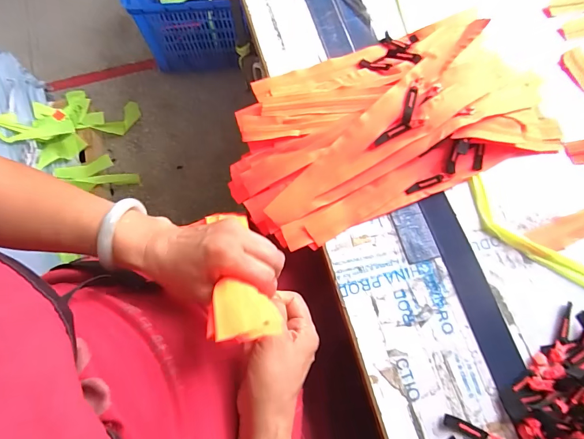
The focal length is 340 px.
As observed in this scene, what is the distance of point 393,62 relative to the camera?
46.8 cm

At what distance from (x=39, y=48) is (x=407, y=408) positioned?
203.3cm

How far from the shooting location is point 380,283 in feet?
1.292

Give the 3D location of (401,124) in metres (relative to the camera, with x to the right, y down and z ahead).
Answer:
(0.129, -0.112, 0.404)

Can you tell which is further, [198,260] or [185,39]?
[185,39]

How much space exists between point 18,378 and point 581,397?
467 mm

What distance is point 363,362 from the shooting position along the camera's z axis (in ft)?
1.204

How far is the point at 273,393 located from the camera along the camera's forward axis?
281 millimetres

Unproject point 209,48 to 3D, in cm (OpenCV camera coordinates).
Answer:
(-31.1, -64.6, 129.5)

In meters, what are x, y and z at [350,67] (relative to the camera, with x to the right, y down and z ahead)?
(0.082, -0.213, 0.480)

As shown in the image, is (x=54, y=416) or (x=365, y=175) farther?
(x=365, y=175)

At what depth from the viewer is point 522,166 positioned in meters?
0.438

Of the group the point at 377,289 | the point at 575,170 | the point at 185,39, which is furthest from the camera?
the point at 185,39

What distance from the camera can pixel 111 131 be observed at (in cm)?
127.1

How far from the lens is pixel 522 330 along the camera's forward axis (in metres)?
0.377

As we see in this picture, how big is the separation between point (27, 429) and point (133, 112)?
1398mm

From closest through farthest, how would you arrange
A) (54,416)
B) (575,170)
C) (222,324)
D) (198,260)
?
(54,416) < (222,324) < (198,260) < (575,170)

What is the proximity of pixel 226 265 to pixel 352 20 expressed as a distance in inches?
17.14

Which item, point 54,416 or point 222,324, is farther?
point 222,324

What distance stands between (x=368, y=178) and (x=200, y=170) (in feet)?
3.138

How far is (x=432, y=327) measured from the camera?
37.8cm

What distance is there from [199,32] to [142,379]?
1286 millimetres

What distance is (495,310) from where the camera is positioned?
15.12 inches
